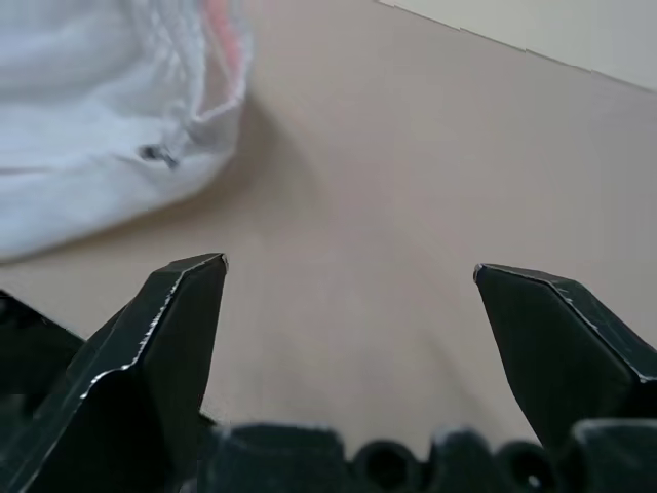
| the spot at (575, 286) vs the spot at (64, 328) nearer | The spot at (575, 286). |
| estimated depth of the spot at (509, 269) | 9.1 cm. |
| measured depth of the spot at (523, 299) | 8.2 cm. |
| range the spot at (498, 325) to the spot at (203, 349) | 6.5 cm. |
| distance camera to the spot at (203, 349) | 8.0 cm. |
| depth reading for the spot at (498, 325) | 9.4 cm. |
